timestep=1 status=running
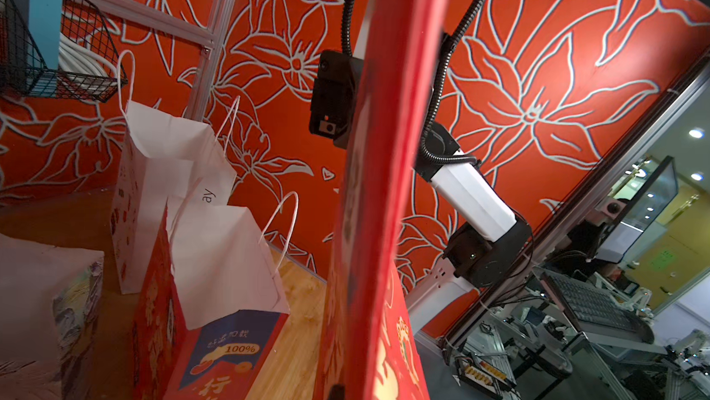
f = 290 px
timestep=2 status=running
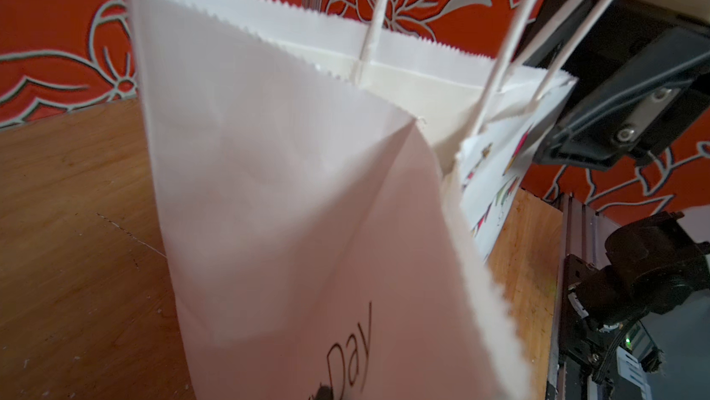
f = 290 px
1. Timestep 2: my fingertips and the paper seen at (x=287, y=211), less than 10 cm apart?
Yes.
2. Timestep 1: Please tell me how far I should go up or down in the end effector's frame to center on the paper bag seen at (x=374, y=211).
6.5 cm up.
